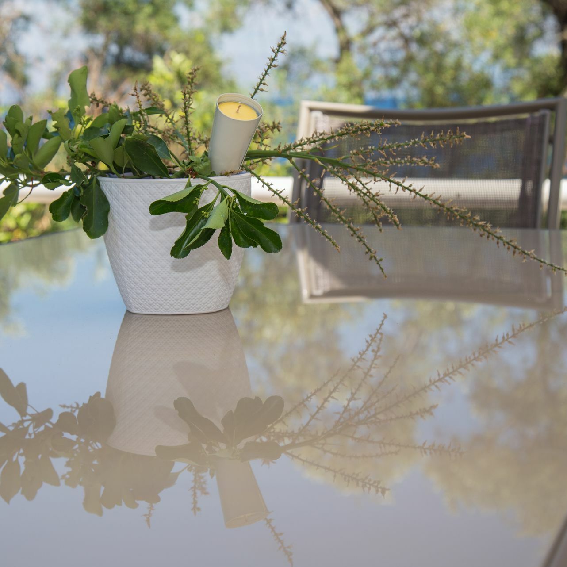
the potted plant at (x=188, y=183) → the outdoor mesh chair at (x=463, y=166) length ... 1.0 m
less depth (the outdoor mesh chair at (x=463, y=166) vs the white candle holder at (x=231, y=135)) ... the white candle holder
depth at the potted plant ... 1.2 m
